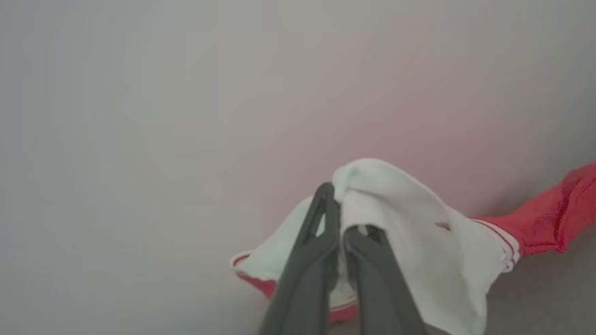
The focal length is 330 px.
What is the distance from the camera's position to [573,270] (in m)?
0.22

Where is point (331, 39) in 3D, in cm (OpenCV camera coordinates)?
(2.5, -9.7, 24.3)

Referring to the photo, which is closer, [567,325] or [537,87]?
[567,325]

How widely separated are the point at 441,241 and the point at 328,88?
0.570 feet

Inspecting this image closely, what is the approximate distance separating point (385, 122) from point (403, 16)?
9.3 cm

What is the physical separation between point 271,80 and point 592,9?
311 millimetres

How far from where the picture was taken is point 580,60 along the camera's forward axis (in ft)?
0.96

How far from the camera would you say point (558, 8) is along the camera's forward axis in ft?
0.84

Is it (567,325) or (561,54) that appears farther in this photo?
(561,54)

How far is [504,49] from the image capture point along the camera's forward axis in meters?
0.27

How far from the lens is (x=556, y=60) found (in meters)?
0.29

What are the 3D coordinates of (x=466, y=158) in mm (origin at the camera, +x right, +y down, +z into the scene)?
(181, -9, 336)

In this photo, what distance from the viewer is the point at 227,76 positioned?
24.6 cm

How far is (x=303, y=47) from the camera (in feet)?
0.80

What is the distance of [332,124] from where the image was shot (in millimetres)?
284

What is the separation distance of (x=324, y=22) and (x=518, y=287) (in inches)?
9.41
